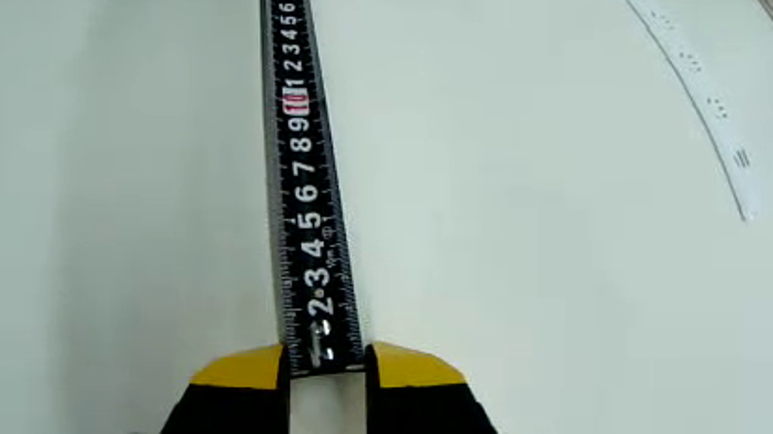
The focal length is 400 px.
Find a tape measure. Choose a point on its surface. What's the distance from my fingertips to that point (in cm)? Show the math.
Where the fingertips would meet: at (343, 341), depth ≈ 12.5 cm
Tape measure: at (320, 326), depth ≈ 11.5 cm
Forward = object depth − fingertip depth = 11.5 − 12.5 = -1.0 cm
Right of the fingertips ≈ -0.7 cm
Down from the fingertips ≈ -1.0 cm
Distance = √(forward² + right² + down²) = √((-1.0)² + (-0.7)² + (-1.0)²) = 1.6 cm
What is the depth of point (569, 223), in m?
0.15
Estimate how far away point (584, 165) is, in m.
0.16
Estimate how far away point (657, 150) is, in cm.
16.9
